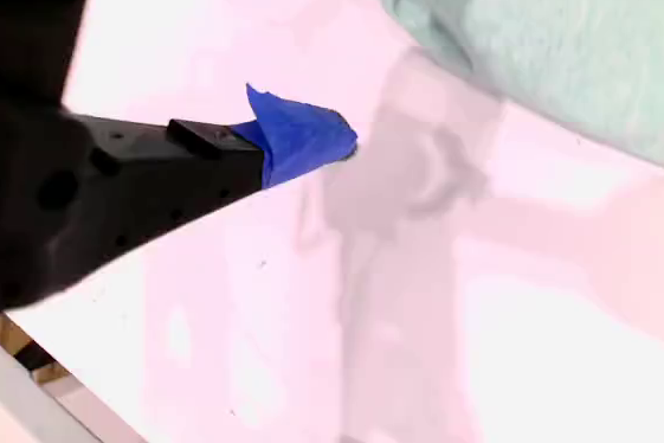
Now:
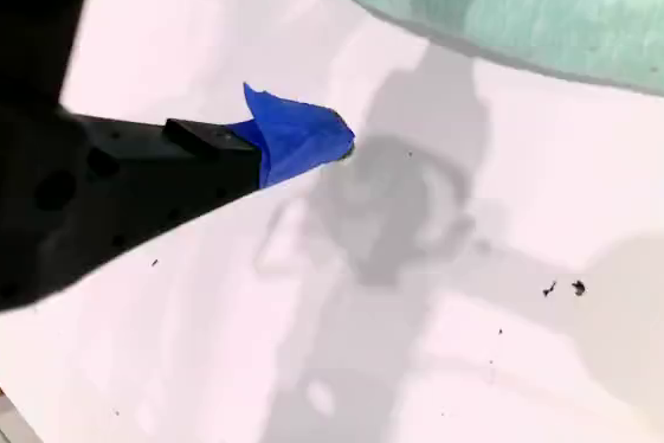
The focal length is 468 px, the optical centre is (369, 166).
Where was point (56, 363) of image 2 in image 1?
[155, 393]
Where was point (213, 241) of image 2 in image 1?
[317, 260]
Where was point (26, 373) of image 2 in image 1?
[125, 404]
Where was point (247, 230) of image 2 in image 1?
[357, 246]
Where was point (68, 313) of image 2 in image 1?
[159, 344]
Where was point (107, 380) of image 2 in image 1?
[215, 409]
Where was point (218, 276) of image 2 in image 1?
[328, 297]
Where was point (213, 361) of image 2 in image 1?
[335, 385]
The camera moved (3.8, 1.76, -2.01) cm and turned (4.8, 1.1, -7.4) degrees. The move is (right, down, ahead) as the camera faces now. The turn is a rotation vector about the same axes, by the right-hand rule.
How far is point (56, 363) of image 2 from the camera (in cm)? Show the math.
Same point in image 1: (155, 393)
Lens distortion: small
With the camera's turn undone = (155, 393) rotated by (-4.8, -1.1, 7.4) degrees = (103, 414)
Shift in y = 414 - 363 = 51 px
Pixels from centre = 414 - 166 = 248 px
Depth = (focal length · move down - pixels from centre · move ahead) / shift = (468 · 1.76 - 248 · (-2.01)) / 51 = (823.68 - (-498.48)) / 51 = 1322.16 / 51 = 25.9 cm
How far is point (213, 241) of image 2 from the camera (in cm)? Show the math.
Same point in image 1: (317, 260)
Lens distortion: small
With the camera's turn undone = (317, 260) rotated by (-4.8, -1.1, 7.4) degrees = (292, 293)
Shift in x = 292 - 213 = 79 px
Pixels from centre = 292 - 369 = -77 px
Depth = (focal length · move right - pixels from centre · move ahead) / shift = (468 · 3.8 - (-77) · (-2.01)) / 79 = (1778.4 - 154.77) / 79 = 1623.63 / 79 = 20.6 cm
